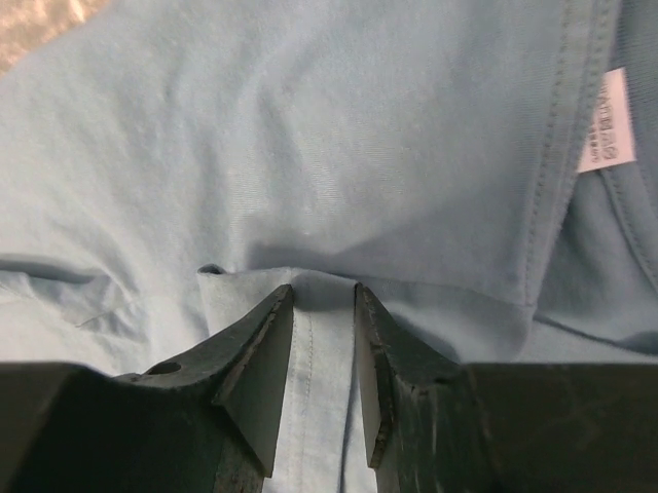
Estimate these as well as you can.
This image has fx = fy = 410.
3D dist the point at 593,49 to the point at 264,441 - 13.2cm
camera proximity the point at 140,104 vs the point at 238,451 - The point at 238,451
the point at 282,190 distance to camera - 16.0cm
